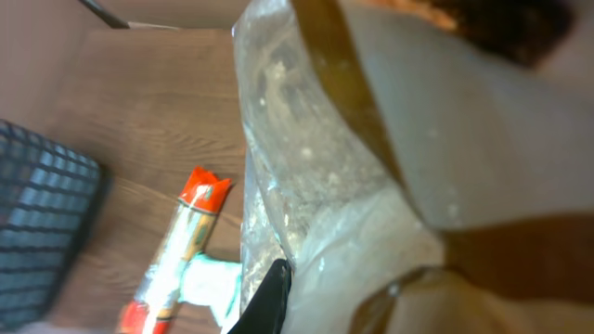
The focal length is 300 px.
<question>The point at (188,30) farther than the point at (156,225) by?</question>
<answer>Along the depth axis, the point at (188,30) lies beyond the point at (156,225) by 5.7 in.</answer>
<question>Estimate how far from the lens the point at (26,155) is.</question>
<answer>The camera is separated from the point at (26,155) by 19.3 in.</answer>
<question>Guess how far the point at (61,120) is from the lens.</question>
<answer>The point at (61,120) appears at a camera distance of 31.4 in.</answer>
